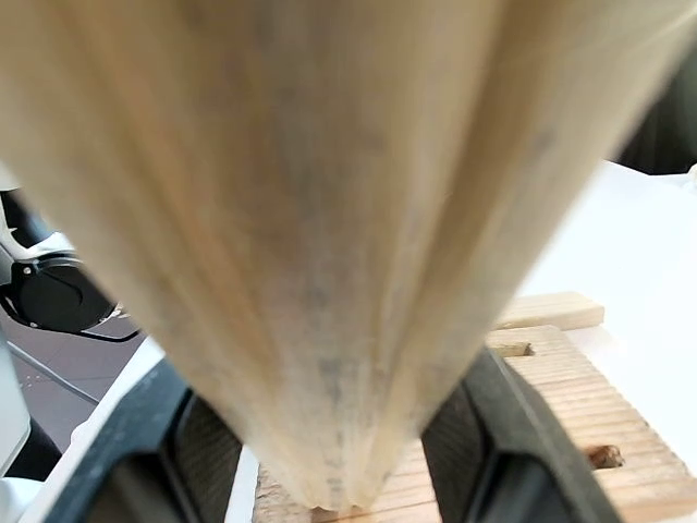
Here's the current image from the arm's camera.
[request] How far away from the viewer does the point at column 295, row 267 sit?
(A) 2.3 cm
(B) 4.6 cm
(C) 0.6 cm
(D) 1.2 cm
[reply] B
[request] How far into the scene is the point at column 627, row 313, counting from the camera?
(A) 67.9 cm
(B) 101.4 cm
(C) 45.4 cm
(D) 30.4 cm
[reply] D
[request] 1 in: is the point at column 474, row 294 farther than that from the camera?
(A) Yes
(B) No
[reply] A
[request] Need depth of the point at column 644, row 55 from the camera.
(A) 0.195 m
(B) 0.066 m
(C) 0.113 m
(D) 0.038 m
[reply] D
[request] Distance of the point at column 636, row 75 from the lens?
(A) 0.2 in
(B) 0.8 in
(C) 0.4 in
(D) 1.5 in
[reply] D
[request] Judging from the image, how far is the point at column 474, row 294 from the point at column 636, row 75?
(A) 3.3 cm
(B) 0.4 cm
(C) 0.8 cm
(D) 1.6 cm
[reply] A
